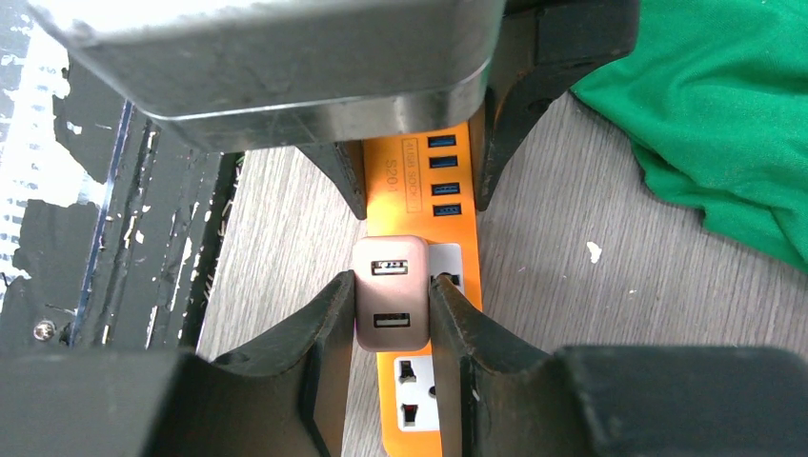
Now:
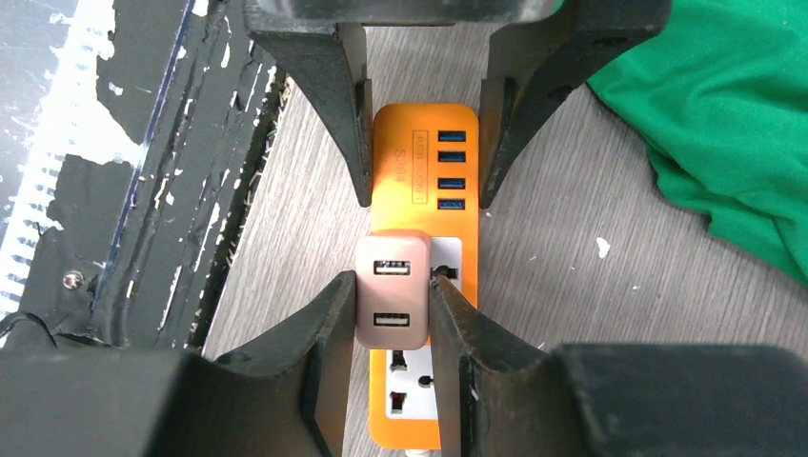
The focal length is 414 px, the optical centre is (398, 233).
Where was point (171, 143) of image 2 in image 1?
[137, 179]
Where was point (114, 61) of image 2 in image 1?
[71, 99]
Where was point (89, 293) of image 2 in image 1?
[62, 343]
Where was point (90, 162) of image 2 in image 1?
[54, 205]
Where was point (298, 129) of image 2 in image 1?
[266, 154]
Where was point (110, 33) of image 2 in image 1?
[64, 71]
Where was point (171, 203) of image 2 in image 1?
[141, 241]
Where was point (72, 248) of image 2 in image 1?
[42, 297]
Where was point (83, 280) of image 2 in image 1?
[55, 329]
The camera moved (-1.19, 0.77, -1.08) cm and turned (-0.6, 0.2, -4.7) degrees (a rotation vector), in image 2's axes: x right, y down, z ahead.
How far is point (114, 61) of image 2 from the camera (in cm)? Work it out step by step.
In image 1: (71, 99)
Lens distortion: small
Without the rotation = (71, 99) rotated by (0.6, -0.2, 4.7) degrees = (80, 67)
Shift in x = 80 - 114 = -34 px
Pixels from centre = 80 - 398 = -318 px
Depth = (focal length * move right - pixels from centre * move ahead) / shift = (414 * (-1.19) - (-318) * (-1.08)) / (-34) = (-492.66 - 343.44) / (-34) = -836.1 / (-34) = 24.6 cm
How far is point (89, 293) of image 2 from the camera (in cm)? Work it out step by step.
In image 1: (62, 343)
Lens distortion: small
Without the rotation = (62, 343) rotated by (0.6, -0.2, 4.7) degrees = (53, 311)
Shift in x = 53 - 89 = -36 px
Pixels from centre = 53 - 398 = -345 px
Depth = (focal length * move right - pixels from centre * move ahead) / shift = (414 * (-1.19) - (-345) * (-1.08)) / (-36) = (-492.66 - 372.6) / (-36) = -865.26 / (-36) = 24.0 cm
